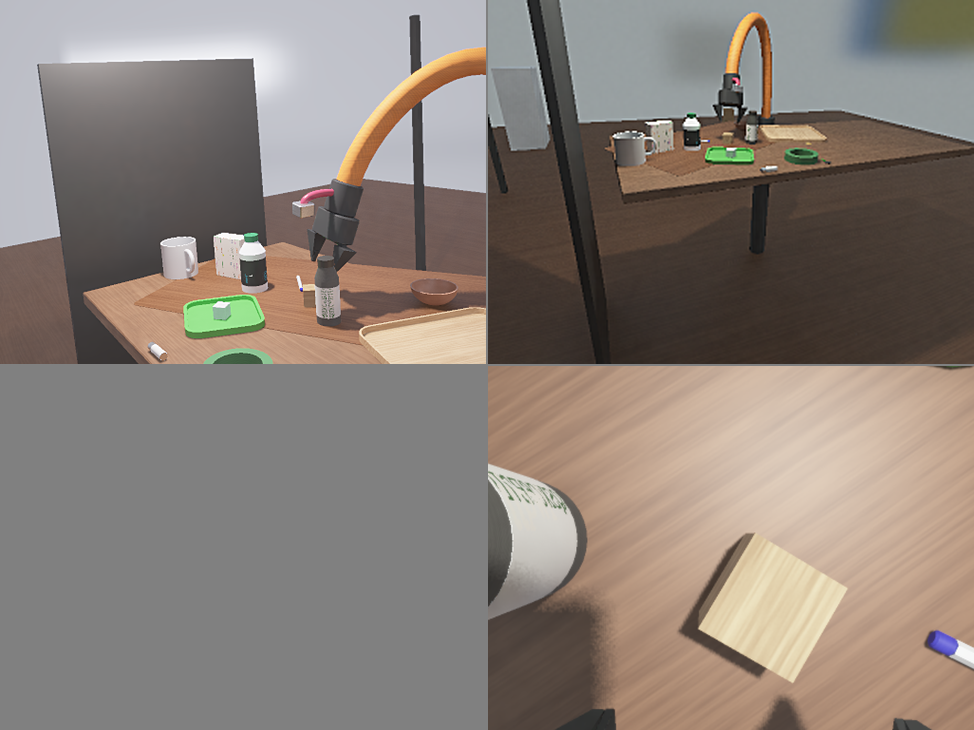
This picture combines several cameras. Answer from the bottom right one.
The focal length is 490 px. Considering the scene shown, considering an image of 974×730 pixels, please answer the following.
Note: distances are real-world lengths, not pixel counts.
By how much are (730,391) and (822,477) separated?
4.8 centimetres

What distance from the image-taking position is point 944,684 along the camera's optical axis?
0.629ft

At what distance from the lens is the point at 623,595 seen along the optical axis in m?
0.184

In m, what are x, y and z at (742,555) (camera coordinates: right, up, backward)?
(0.004, -0.003, -0.151)

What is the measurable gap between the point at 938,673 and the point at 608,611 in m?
0.130

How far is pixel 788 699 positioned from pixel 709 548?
0.213 ft

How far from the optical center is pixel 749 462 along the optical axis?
7.28 inches

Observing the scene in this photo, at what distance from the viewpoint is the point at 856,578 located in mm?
189

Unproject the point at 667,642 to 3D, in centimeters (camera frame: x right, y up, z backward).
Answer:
(-2.3, -3.5, -18.5)

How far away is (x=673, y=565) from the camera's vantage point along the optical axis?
0.184m

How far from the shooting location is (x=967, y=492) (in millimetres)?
190

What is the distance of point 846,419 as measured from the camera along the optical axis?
18.7cm

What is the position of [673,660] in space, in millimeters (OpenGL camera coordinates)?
(-21, -42, -185)

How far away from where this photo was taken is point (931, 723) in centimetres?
19.2

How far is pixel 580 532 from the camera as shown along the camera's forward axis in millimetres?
173
